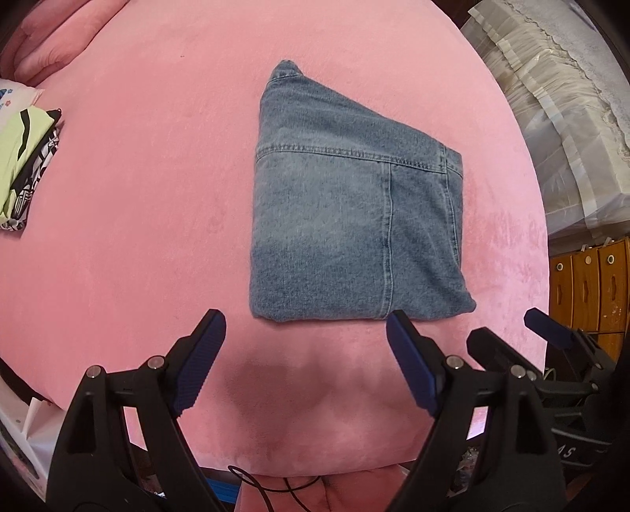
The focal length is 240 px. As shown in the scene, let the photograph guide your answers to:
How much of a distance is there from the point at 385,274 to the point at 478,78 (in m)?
0.744

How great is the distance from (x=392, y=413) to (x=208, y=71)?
0.717 meters

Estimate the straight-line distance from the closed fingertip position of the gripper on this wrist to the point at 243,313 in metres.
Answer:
0.188

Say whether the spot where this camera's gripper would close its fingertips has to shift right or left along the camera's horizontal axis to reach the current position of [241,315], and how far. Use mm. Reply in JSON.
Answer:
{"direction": "left", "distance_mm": 85}

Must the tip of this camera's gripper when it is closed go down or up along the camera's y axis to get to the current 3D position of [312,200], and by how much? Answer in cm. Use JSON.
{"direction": "up", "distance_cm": 10.3}

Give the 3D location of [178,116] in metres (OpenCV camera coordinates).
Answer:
(-0.232, -0.241, 0.341)

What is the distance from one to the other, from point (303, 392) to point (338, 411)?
59 mm

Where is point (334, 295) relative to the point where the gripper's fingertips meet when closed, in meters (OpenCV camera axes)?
(0.033, 0.020, 0.166)

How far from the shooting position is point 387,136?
13.59 inches

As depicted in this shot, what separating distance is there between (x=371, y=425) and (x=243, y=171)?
421mm

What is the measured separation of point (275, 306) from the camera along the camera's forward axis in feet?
0.949

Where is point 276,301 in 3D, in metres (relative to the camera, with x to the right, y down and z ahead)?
(-0.038, 0.062, 0.291)

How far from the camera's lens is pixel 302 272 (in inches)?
11.87

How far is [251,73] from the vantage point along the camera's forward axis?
0.379 m

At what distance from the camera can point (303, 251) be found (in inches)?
12.10

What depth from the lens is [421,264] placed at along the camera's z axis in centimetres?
31.1

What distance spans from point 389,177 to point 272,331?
27.5 centimetres

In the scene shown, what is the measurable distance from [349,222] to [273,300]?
0.467 feet

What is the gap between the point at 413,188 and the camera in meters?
0.334

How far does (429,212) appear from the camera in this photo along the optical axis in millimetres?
324

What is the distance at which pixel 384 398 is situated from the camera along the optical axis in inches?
11.50

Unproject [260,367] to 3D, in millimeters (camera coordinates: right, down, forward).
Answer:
(-62, 152, 286)
